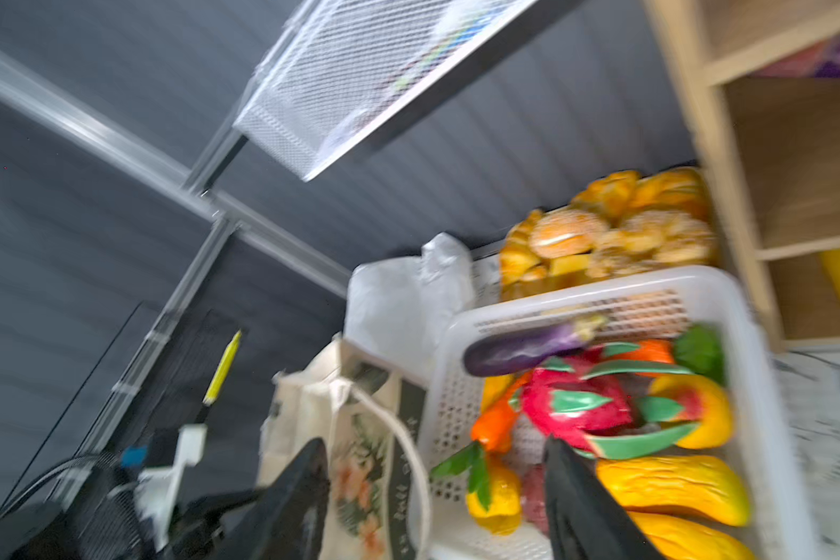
Would the gripper still be short of the eggplant located at <507, 353> after advancing 20 centimeters in the direction it points? Return a boolean.
True
Would the hand remain short of the white basket located at <649, 304> following a 60 centimeters forward move along its axis? Return a boolean.
False
Align with the white basket located at <649, 304>: left or right? Answer in a sentence.
Relative to my fingers, the white basket located at <649, 304> is on my right.
Relative to the gripper, is the eggplant located at <507, 353> on the left? Return a boolean.
False
